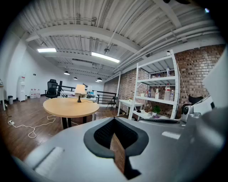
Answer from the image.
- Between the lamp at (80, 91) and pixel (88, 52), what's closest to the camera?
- The lamp at (80, 91)
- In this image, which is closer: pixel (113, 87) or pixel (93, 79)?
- Pixel (113, 87)
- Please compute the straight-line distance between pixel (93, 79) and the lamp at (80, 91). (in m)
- 5.02 m
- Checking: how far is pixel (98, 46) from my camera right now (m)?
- 1.96 m
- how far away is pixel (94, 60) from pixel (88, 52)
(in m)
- 0.59 m
